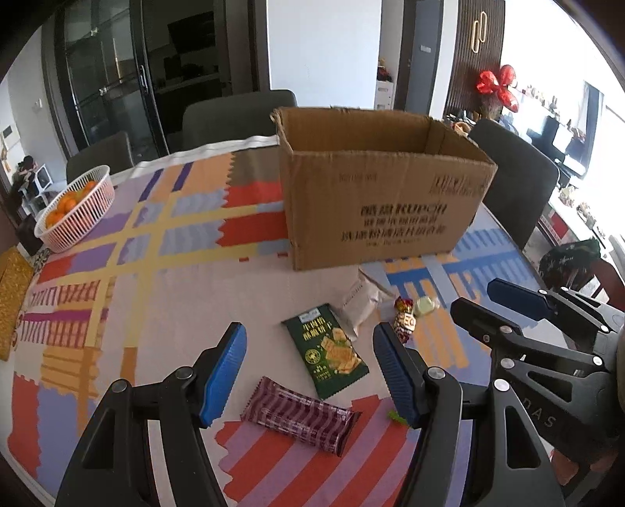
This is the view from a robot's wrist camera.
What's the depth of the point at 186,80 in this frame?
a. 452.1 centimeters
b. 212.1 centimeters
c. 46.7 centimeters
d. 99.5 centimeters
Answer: b
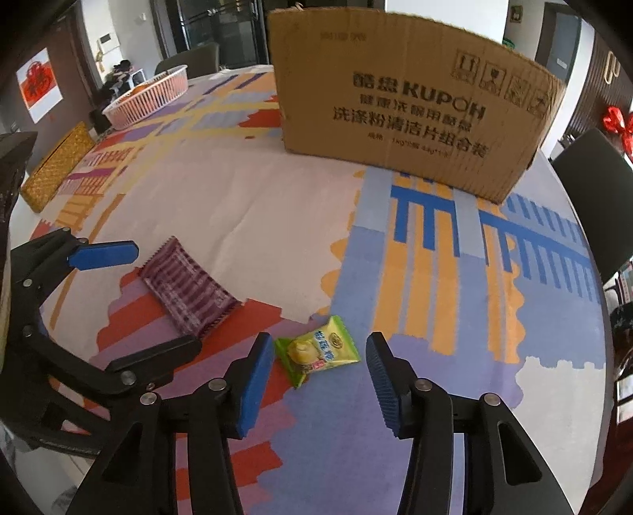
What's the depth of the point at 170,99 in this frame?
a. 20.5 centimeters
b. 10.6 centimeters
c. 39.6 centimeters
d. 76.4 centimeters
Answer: c
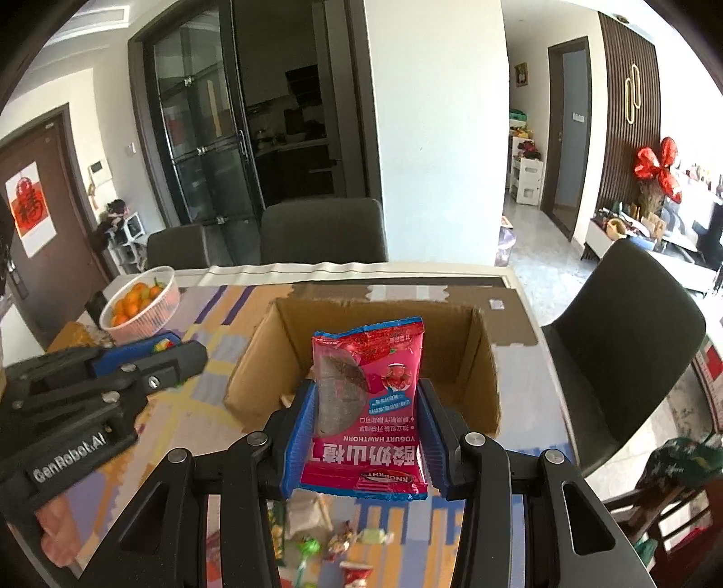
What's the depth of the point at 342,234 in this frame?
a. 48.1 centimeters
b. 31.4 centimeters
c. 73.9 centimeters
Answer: c
